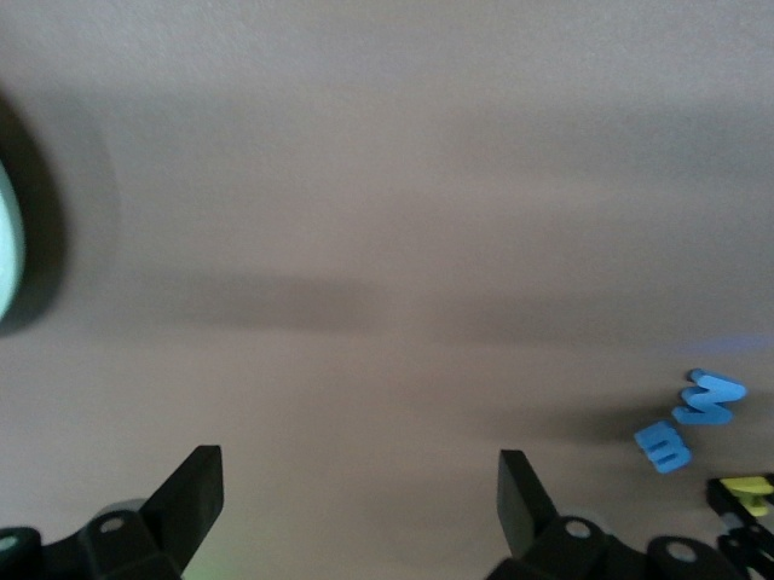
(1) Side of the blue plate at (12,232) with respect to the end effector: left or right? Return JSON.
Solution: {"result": "left"}
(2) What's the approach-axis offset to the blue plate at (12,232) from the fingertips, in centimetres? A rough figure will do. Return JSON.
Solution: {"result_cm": 9}
